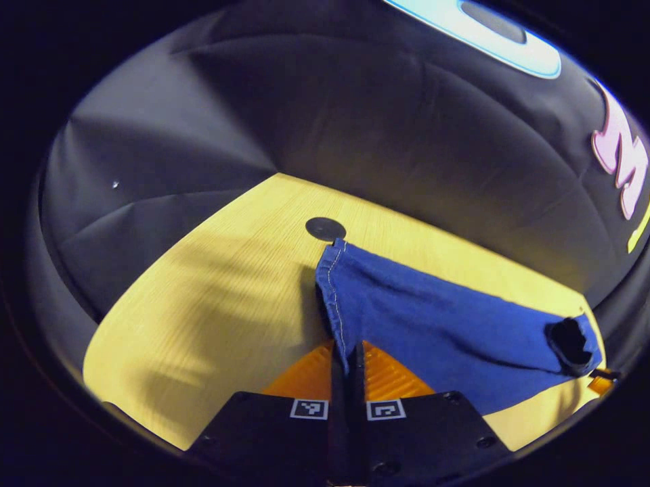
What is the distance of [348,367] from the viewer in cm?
10.1

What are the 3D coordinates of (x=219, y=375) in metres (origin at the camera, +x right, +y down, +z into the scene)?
(-0.077, 0.103, 0.112)

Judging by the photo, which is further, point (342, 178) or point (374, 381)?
point (342, 178)

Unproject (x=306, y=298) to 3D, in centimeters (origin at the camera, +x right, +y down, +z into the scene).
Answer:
(-1.8, 5.7, 19.3)

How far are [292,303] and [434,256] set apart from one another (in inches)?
9.11

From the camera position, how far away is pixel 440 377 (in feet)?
0.419

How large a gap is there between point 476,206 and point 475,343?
10.08 inches

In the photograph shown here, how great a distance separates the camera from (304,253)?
0.243 meters

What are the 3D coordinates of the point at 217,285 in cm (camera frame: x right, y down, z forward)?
(-10.0, 4.3, 17.7)

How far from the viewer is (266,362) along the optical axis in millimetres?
131

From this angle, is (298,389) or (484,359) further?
(484,359)

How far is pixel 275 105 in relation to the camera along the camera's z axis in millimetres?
253

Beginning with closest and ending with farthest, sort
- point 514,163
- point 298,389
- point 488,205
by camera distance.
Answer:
point 298,389 → point 514,163 → point 488,205

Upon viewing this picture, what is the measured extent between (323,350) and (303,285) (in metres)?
0.091

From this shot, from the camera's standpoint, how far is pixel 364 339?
0.154 meters

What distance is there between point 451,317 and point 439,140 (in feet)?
0.837

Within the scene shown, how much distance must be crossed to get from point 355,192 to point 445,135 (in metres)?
0.193

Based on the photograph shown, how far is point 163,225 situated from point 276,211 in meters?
0.217

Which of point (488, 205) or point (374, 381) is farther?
point (488, 205)

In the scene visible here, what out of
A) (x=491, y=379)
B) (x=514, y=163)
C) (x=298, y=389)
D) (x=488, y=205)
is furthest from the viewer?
(x=488, y=205)

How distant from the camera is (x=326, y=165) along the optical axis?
0.337 metres

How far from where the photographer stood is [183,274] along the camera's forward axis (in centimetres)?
17.5

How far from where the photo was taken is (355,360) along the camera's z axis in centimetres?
10.8
